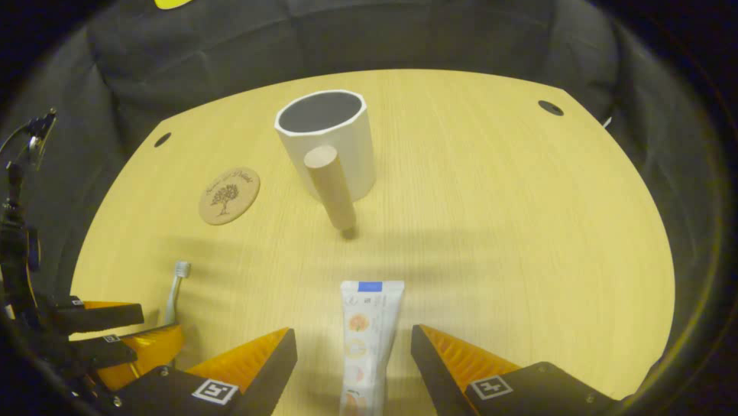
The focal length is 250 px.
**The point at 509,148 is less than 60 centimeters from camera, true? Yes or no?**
Yes.

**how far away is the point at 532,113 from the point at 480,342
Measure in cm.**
38.5

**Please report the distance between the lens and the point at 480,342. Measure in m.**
0.149

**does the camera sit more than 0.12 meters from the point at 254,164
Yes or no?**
Yes.

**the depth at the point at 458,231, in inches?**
8.2

